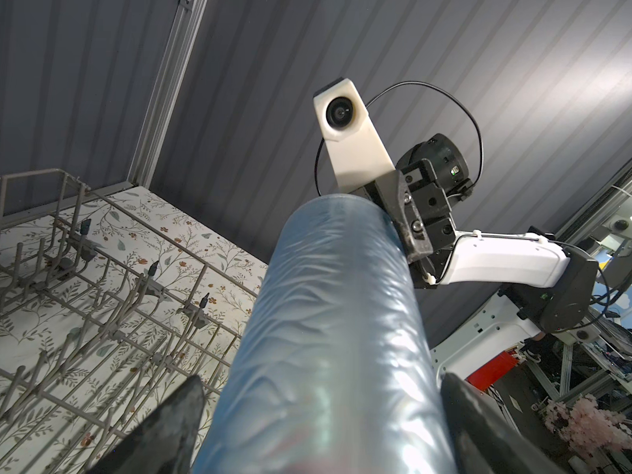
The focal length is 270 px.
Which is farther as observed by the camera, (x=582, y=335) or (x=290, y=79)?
(x=582, y=335)

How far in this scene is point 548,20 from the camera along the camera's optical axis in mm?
519

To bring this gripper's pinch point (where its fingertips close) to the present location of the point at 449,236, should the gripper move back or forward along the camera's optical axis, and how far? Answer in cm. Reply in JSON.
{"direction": "forward", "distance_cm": 11.5}

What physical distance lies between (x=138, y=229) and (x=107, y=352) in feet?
0.914

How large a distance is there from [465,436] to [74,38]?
0.639m

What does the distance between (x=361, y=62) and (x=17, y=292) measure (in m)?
0.700

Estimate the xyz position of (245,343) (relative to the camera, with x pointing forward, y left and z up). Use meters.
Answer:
(0.084, 0.022, -0.031)

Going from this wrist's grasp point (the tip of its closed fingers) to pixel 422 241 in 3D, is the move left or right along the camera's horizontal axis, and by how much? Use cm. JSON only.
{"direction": "right", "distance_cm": 7.4}

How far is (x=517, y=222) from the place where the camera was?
67.3 centimetres

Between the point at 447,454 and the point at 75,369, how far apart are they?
1.486 ft

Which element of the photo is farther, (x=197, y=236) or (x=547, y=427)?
(x=547, y=427)

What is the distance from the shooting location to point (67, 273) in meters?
0.389

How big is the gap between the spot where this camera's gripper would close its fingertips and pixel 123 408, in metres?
0.379

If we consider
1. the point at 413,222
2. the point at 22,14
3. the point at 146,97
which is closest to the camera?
the point at 413,222

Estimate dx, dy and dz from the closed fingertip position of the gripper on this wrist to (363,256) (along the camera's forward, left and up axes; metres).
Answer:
(0.016, -0.019, 0.044)

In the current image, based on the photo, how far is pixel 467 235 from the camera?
34.5cm

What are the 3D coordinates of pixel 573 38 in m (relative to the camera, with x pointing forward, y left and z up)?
(0.525, -0.521, 0.375)

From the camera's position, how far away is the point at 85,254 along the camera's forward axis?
38.9 cm

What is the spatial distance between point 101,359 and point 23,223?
279 millimetres

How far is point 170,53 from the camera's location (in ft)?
1.978

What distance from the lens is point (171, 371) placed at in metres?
0.401

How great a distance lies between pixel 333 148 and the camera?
21.0 centimetres

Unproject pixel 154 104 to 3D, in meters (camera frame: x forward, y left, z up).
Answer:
(0.649, 0.388, 0.298)

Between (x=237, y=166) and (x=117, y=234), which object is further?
(x=237, y=166)

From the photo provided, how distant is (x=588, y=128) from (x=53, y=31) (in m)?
1.005

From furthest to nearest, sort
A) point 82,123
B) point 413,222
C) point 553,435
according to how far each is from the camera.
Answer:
point 553,435 > point 82,123 > point 413,222

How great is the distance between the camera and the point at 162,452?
0.072m
